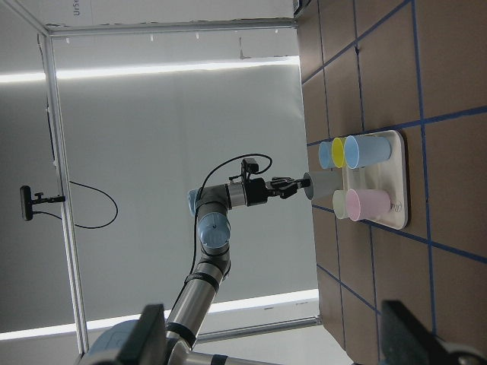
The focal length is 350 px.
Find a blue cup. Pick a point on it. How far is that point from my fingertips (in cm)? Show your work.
Where the fingertips would meet: pixel (271, 309), depth ≈ 16.0 cm
Blue cup: pixel (364, 150), depth ≈ 78.7 cm
Forward = object depth − fingertip depth = 78.7 − 16.0 = 62.7 cm
Right of the fingertips ≈ 25.3 cm
Down from the fingertips ≈ -13.0 cm
Total distance = √(forward² + right² + down²) = √(62.7² + 25.3² + (-13.0)²) = 68.9 cm
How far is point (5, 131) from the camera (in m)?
2.382
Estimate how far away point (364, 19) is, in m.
0.869
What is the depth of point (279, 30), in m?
1.464
